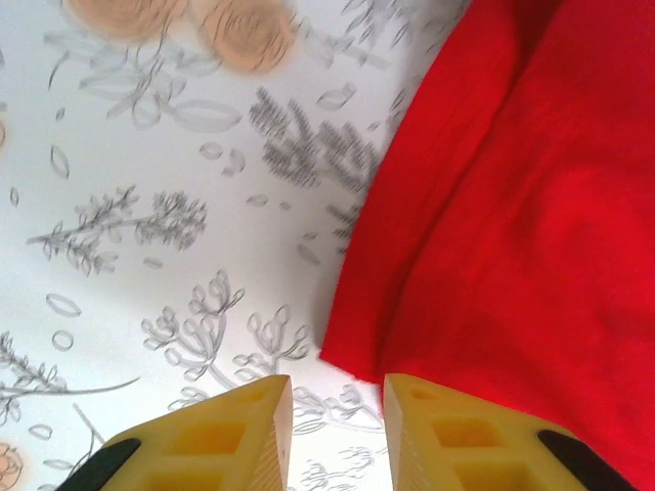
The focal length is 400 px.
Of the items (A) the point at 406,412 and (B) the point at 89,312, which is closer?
(A) the point at 406,412

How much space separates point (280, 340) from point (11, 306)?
86 millimetres

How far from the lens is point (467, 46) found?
129 mm

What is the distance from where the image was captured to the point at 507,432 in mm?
64

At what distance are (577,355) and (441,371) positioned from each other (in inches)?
1.79

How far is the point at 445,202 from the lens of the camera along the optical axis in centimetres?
13.1

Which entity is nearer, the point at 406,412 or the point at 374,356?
the point at 406,412

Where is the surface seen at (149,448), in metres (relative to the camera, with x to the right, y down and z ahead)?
(-0.028, 0.031, 0.061)

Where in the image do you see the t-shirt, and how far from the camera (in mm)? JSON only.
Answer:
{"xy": [512, 205], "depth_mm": 129}

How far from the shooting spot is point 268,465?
0.07 metres

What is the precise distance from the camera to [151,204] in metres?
0.13

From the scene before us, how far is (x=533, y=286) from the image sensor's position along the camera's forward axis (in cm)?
13.0

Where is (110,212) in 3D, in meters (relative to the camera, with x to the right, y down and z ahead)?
(-0.070, -0.011, 0.126)

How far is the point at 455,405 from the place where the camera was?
73mm

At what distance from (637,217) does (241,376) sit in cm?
13.8

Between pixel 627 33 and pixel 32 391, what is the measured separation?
221 mm

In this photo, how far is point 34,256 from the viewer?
0.411 ft
